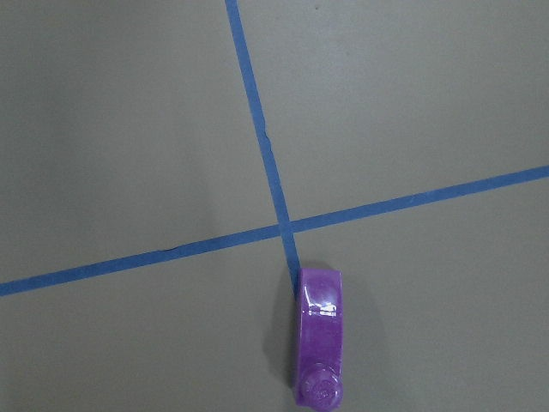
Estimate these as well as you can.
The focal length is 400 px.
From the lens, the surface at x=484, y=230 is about 33.4 cm away.
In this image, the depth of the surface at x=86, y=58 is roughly 34.2 cm.
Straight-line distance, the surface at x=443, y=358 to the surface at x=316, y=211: 15.5 cm.
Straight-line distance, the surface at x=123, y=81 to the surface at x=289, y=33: 14.9 cm.
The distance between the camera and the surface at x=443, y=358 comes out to 31.9 cm.
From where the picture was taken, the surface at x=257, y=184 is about 33.3 cm away.
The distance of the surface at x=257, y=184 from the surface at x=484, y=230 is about 19.3 cm.
